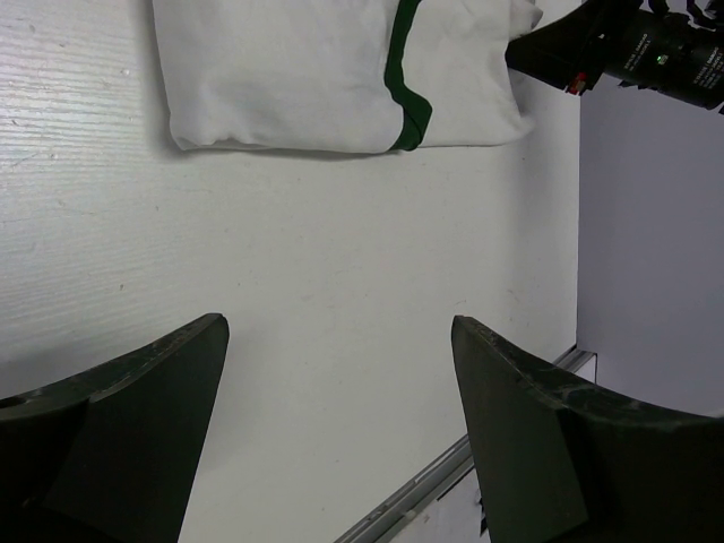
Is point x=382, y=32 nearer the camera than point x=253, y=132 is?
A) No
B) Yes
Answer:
A)
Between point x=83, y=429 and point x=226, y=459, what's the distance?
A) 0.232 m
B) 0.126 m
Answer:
A)
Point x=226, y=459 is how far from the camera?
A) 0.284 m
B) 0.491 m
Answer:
A)
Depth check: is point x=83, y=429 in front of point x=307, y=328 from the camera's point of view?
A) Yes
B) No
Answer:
A)
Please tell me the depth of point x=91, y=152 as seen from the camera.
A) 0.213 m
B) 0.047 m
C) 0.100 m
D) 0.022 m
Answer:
A)
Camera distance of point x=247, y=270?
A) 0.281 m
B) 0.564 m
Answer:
A)
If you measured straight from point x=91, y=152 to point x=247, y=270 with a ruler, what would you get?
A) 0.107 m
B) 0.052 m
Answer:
A)
